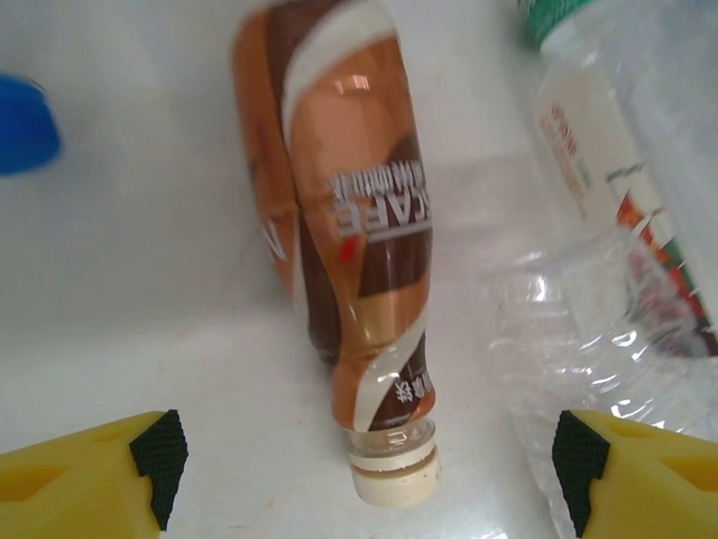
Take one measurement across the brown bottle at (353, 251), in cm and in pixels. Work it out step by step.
Real size: about 5.1 cm
Opposite edges: (276, 266), (432, 237)
Size in pixels = sqrt((432 - 276)^2 + (266 - 237)^2) = 159 px
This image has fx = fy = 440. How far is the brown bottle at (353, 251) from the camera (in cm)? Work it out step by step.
Depth = focal length * real size / size in pixels = 440 * 5.1 / 159 = 14.1 cm
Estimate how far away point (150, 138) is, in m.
0.171
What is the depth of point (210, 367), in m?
0.166
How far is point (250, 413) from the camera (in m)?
0.167
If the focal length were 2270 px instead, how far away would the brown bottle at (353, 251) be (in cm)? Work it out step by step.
Depth = focal length * real size / size in pixels = 2270 * 5.1 / 159 = 72.8 cm
